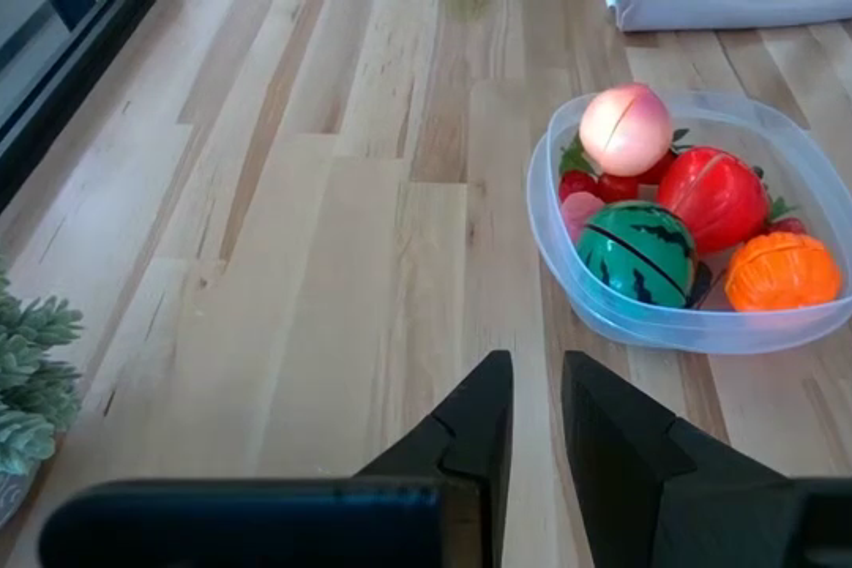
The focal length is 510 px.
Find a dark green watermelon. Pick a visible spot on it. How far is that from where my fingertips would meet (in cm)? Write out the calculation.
Where the fingertips would meet: at (546, 377), depth: about 11.0 cm
Dark green watermelon: at (638, 245), depth: about 23.5 cm
Forward = object depth - fingertip depth = 23.5 - 11.0 = 12.5 cm
Right of the fingertips: about 5.4 cm
Down from the fingertips: about -3.9 cm
Total distance = sqrt(forward^2 + right^2 + down^2) = sqrt(12.5^2 + 5.4^2 + (-3.9)^2) = 14.2 cm
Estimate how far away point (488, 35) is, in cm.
43.7
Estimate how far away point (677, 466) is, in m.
0.061
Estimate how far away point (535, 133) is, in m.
0.366
